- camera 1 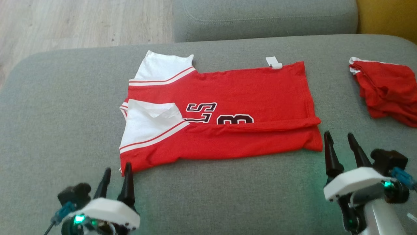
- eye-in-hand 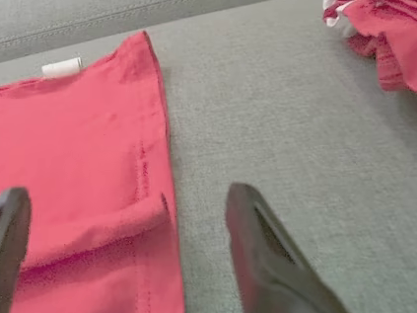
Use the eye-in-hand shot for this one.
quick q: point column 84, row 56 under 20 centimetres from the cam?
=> no
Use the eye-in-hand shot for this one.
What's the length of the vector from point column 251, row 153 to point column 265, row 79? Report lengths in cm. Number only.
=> 6.9
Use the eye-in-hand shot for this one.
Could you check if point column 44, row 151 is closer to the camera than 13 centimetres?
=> no
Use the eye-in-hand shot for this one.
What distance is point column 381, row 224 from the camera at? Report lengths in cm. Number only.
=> 20.8
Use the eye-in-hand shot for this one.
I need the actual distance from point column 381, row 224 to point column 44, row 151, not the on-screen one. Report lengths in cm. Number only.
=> 16.8
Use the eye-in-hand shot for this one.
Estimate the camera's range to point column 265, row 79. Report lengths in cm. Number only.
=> 29.7
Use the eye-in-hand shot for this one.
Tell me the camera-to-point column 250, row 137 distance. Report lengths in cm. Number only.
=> 25.6
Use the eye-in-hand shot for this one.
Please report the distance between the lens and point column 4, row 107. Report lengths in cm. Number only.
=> 30.6
